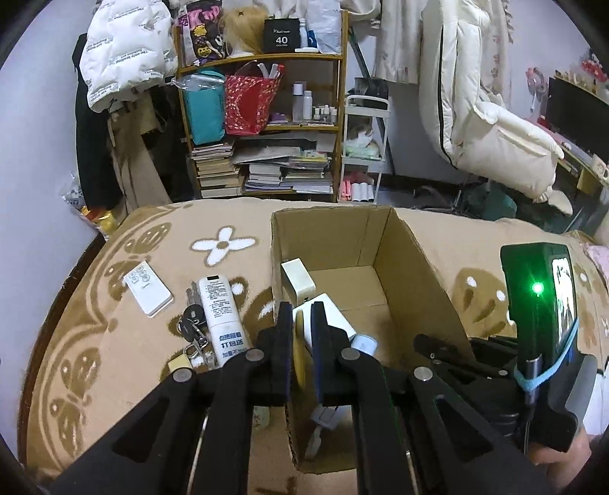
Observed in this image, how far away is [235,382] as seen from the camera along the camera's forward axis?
63 millimetres

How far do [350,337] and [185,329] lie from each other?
0.195 m

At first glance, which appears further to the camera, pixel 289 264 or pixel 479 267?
pixel 479 267

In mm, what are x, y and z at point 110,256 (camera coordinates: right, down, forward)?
(-400, 17, 375)

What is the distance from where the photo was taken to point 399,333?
257 mm

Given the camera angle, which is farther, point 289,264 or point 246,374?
point 289,264

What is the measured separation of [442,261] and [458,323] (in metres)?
0.231

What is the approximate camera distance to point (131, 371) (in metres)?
0.210

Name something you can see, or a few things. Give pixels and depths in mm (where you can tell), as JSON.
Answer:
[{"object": "white remote", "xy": [149, 289], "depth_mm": 286}, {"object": "beige patterned blanket", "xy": [113, 342], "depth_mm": 232}, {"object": "small padlock", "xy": [178, 363]}, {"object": "white spray can", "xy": [223, 316], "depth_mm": 259}, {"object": "thin green oval disc", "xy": [299, 344]}, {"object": "open cardboard box", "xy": [414, 266], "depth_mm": 228}]

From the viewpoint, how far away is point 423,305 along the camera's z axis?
0.212m

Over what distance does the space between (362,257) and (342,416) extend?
0.212 m

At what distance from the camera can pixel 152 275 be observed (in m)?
0.306

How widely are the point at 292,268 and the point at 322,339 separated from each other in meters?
0.190

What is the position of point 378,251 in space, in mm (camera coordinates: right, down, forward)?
(108, 4, 315)

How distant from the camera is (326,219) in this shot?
0.891ft

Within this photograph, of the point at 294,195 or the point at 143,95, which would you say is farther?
the point at 294,195

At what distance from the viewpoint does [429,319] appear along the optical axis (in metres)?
0.199

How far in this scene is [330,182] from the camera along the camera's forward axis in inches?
44.05
